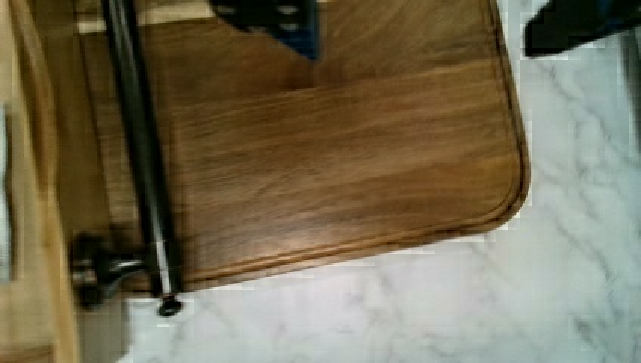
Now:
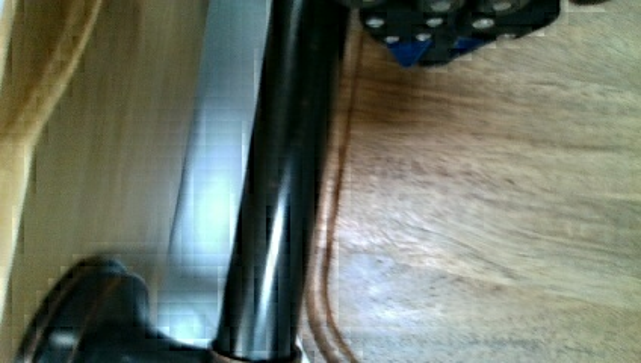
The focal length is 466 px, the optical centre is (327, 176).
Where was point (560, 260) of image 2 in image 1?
[205, 191]
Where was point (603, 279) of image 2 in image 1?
[228, 192]
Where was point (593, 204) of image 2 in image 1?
[212, 160]
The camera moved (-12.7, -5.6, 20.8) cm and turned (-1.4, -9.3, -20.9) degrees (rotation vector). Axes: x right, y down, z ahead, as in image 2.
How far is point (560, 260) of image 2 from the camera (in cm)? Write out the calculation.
In image 1: (205, 191)
Lens distortion: small
Without the rotation = (205, 191) rotated by (1.4, 9.3, 20.9) degrees = (286, 150)
Disparity in x = 286 - 560 = -274 px
Pixels from centre = 286 - 327 = -41 px
Depth = (focal length * move right - pixels from centre * move ahead) / disparity = (466 * (-12.7) - (-41) * 20.8) / (-274) = (-5918.2 - (-852.8)) / (-274) = -5065.4 / (-274) = 18.5 cm
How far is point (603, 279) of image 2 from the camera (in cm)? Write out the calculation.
In image 1: (228, 192)
Lens distortion: small
Without the rotation = (228, 192) rotated by (1.4, 9.3, 20.9) degrees = (306, 158)
Disparity in x = 306 - 603 = -297 px
Pixels from centre = 306 - 327 = -21 px
Depth = (focal length * move right - pixels from centre * move ahead) / disparity = (466 * (-12.7) - (-21) * 20.8) / (-297) = (-5918.2 - (-436.8)) / (-297) = -5481.4 / (-297) = 18.5 cm
